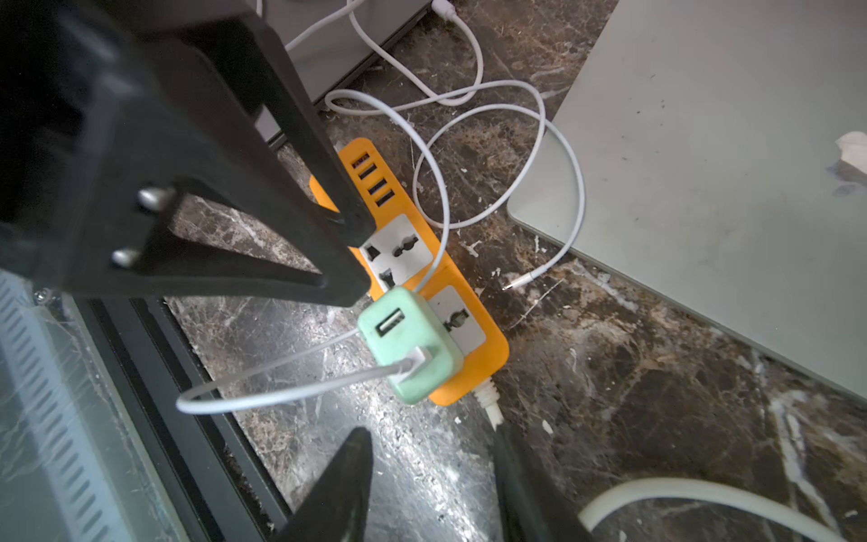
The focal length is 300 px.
In the left-right direction, the orange power strip is displaced from the claw by 31 millimetres left.
Measured sideways from the fingers, the position of the marble is 109 millimetres right.
For the fingers to point right at the orange power strip, the wrist-cam view says move up.
